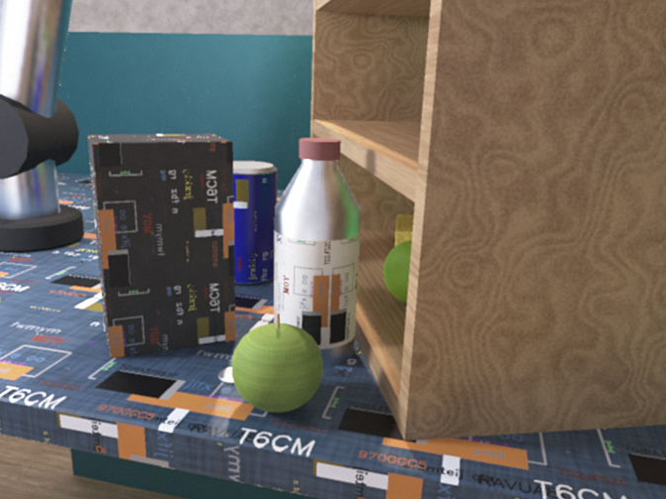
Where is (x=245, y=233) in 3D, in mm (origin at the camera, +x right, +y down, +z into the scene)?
(-88, -16, 593)

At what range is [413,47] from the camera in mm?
743

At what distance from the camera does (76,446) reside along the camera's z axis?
37.9cm

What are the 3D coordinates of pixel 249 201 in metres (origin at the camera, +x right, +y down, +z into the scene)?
(-0.083, -0.047, 0.585)

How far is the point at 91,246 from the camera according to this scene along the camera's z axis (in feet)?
2.40

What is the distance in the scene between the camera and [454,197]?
0.32 m

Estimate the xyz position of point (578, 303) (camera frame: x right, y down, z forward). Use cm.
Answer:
(14.4, 3.2, 34.8)

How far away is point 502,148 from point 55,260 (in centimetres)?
54.8

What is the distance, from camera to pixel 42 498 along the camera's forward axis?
1.40 metres

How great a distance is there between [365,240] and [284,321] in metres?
0.32

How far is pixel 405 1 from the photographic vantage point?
1.984 feet

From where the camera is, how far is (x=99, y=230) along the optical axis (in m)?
0.41

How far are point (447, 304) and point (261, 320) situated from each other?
9.16 inches

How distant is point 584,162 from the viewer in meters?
0.32

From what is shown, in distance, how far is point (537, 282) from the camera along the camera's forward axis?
34.0 cm

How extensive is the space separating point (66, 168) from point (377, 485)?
1146 mm

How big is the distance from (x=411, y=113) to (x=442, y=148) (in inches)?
18.67
